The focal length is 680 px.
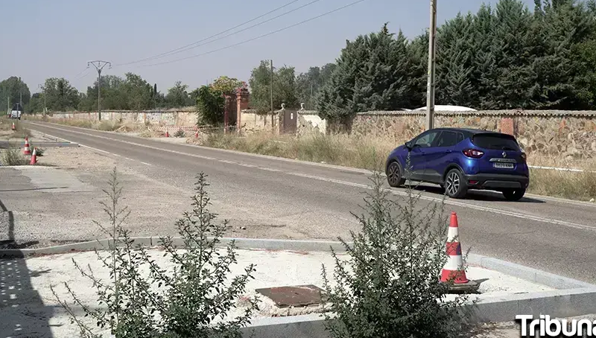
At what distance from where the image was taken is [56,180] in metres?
18.1

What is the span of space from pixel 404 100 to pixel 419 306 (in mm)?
37710

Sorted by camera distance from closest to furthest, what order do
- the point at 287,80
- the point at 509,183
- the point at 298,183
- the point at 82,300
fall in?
the point at 82,300 < the point at 509,183 < the point at 298,183 < the point at 287,80

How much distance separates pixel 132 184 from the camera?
58.5ft

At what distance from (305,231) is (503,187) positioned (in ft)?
22.3

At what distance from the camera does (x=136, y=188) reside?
16715mm

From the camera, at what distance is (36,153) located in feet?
78.6

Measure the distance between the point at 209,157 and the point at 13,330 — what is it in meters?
24.6

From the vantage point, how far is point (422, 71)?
4278 centimetres

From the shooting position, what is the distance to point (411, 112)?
31.8m

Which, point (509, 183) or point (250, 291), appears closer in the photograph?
point (250, 291)

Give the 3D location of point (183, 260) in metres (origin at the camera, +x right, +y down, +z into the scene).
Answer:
(-0.76, 0.61, 4.53)

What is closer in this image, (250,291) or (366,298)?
(366,298)

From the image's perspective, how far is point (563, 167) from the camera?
22308 millimetres

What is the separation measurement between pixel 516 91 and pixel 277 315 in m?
36.4

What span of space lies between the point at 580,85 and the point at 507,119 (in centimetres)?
1593

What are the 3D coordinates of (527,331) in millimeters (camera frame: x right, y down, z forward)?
(1916, 1357, 5740)

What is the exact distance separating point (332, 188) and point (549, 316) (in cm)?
1137

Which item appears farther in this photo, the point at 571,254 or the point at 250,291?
the point at 571,254

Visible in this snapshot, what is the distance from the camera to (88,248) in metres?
8.80

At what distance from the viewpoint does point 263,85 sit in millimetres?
64411

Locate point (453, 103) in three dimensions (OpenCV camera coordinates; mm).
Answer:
(9411, -3955, 41303)

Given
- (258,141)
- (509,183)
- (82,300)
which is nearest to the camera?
(82,300)
